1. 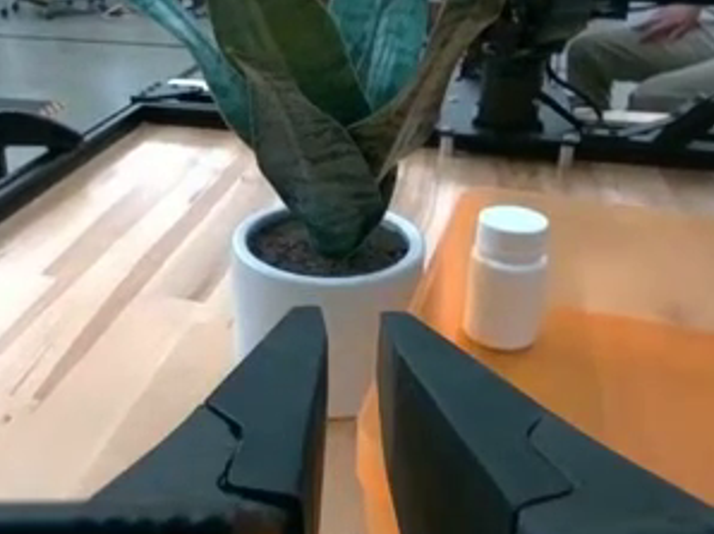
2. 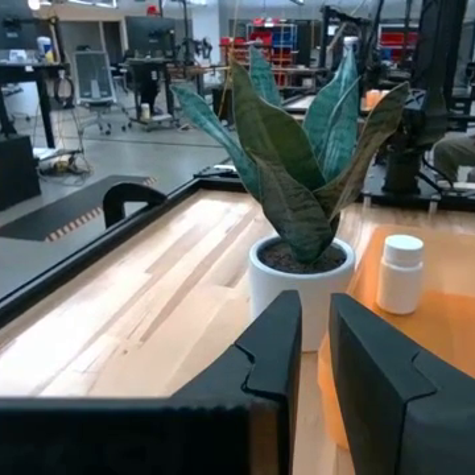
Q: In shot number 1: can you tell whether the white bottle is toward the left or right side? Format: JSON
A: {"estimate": "right"}
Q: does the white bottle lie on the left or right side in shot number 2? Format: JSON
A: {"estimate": "right"}
